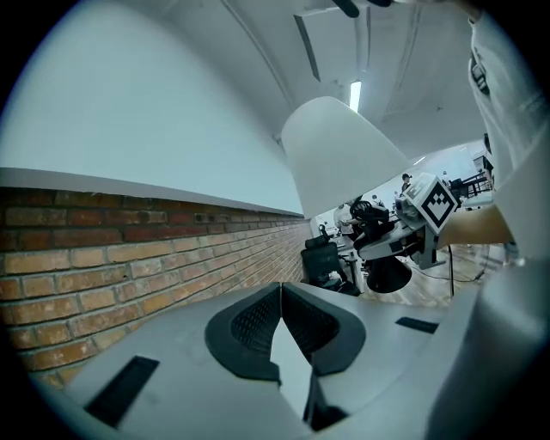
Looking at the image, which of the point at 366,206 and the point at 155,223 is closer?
the point at 366,206

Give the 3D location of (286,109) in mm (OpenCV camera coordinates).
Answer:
(167, -1840, 1773)

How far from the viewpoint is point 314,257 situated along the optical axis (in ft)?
5.563

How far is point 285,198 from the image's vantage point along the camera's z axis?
149.6cm

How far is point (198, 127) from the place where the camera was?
0.492 meters

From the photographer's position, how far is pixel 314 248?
1.770 m

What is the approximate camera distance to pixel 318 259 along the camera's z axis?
1655 mm

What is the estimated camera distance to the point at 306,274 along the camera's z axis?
164.3 centimetres

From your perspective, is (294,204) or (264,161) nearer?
(264,161)

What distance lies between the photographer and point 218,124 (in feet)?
2.145

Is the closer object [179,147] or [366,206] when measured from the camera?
[366,206]

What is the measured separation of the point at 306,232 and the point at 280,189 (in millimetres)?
1477

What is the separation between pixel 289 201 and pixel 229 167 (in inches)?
40.52

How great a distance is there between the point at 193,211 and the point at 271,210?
0.709 meters

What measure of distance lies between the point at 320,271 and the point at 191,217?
5.134ft

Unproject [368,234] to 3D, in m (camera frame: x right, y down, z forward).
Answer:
(0.181, 0.028, 0.225)

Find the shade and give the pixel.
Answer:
[339, 155]

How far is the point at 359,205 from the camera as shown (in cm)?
23.6
